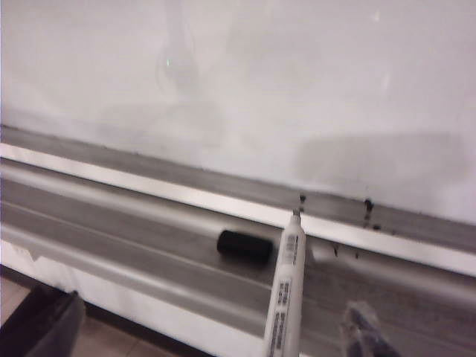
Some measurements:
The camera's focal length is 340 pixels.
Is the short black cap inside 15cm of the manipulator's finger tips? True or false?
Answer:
true
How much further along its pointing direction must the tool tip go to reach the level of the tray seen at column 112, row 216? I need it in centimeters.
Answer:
13.2cm
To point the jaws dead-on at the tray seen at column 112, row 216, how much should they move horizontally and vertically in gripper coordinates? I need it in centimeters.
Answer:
left 8.5cm, down 4.2cm
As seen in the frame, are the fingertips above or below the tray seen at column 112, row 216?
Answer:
below
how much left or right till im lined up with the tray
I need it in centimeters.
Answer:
left 8.5cm
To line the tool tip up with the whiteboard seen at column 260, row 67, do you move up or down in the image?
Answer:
up
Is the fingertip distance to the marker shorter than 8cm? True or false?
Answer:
true
